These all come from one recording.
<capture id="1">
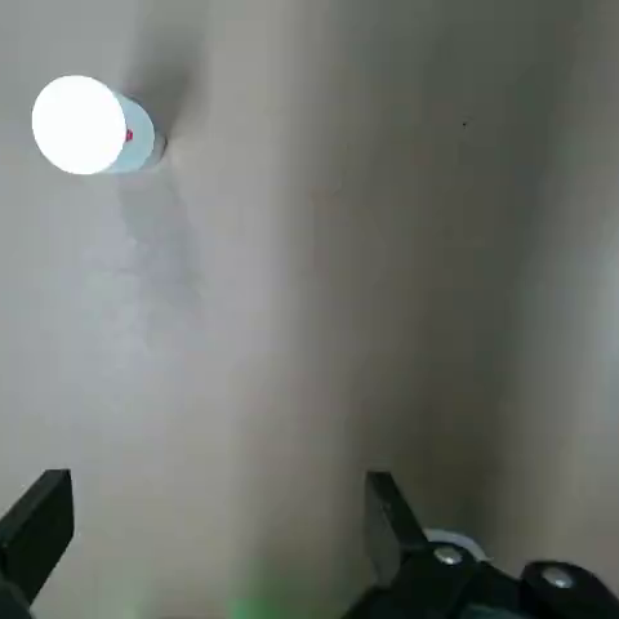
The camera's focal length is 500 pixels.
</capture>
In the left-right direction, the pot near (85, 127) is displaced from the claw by 9.7 cm left.
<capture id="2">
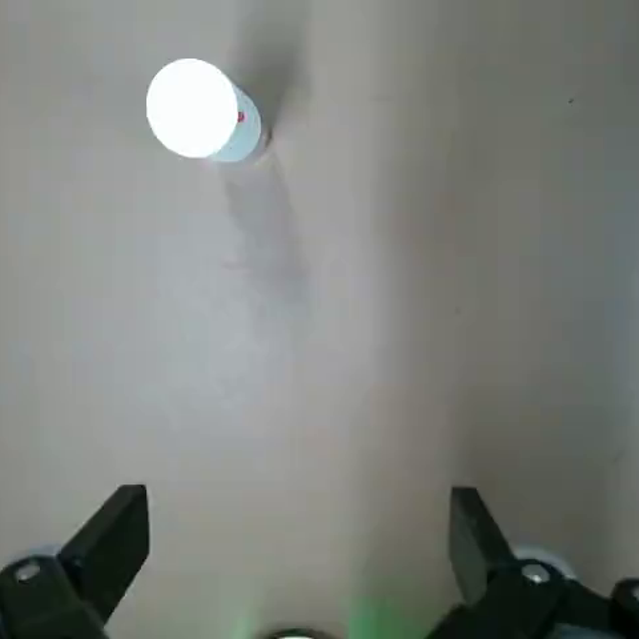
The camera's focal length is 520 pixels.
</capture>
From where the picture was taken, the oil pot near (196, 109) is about 32.9 cm away.
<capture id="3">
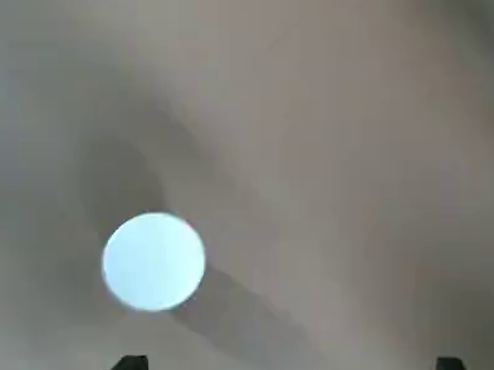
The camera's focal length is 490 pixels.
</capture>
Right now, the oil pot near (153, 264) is 16.4 cm from the gripper tips.
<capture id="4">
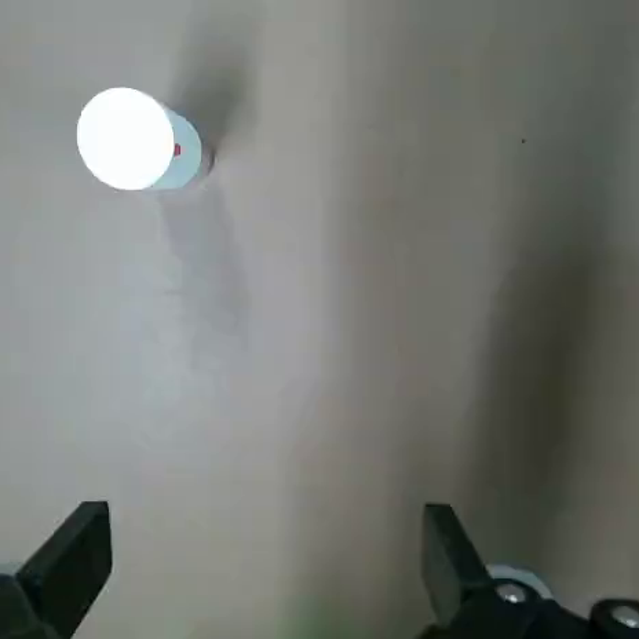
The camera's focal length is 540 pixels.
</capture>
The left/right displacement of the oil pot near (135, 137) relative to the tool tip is 9.4 cm left.
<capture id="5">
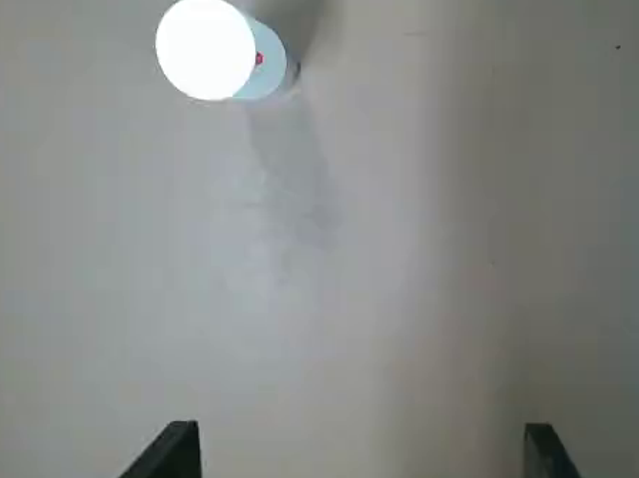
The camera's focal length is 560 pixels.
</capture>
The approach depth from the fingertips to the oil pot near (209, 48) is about 18.9 cm.
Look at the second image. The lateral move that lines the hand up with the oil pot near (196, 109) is 8.1 cm left.
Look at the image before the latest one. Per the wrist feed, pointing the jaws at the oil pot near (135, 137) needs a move up.
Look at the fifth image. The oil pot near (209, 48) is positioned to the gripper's left.
